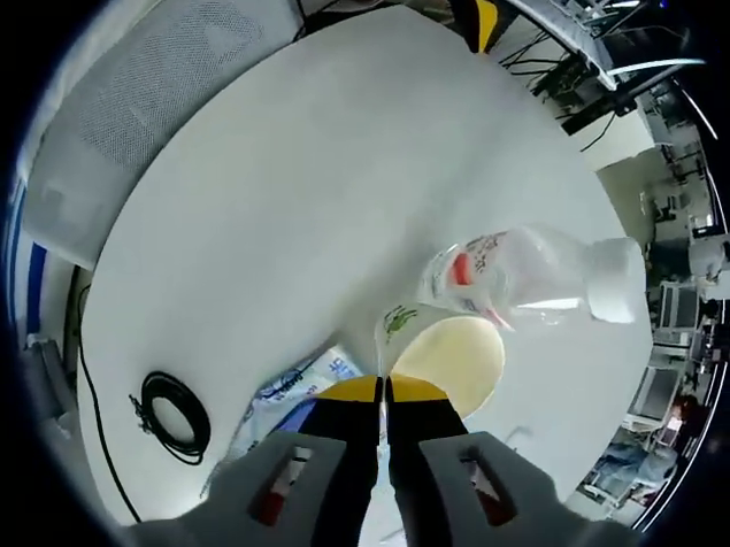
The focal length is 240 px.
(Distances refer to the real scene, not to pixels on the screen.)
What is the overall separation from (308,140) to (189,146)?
0.145 m

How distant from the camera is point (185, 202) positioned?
19.1 centimetres

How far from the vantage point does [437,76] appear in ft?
0.756

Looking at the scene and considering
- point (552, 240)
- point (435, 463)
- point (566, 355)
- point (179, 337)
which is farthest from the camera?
point (566, 355)

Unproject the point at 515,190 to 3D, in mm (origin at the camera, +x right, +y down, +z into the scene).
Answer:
(179, -99, 237)

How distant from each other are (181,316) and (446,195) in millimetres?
295

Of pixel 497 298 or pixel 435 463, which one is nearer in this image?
pixel 435 463

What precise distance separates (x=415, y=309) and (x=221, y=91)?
12.91 inches

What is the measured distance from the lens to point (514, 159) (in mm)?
240

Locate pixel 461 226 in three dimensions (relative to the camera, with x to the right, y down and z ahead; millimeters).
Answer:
(96, -46, 226)

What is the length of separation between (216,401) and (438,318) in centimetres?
23.3

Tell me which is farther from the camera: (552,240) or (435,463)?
(552,240)

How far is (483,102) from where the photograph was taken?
23.8cm

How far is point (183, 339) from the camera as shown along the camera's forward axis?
18.8 cm

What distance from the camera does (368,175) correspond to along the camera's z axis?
0.707ft

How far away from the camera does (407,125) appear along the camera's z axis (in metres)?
0.222

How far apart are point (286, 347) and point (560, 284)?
205mm

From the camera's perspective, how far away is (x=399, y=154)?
220 mm

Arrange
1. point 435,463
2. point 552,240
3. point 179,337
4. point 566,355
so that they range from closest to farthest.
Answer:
point 435,463 → point 552,240 → point 179,337 → point 566,355

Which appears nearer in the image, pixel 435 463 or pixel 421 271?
pixel 435 463

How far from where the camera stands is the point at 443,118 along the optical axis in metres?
0.228

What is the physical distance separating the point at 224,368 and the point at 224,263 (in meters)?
0.100

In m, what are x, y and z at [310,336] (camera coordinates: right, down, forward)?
(-0.048, 0.055, 0.205)
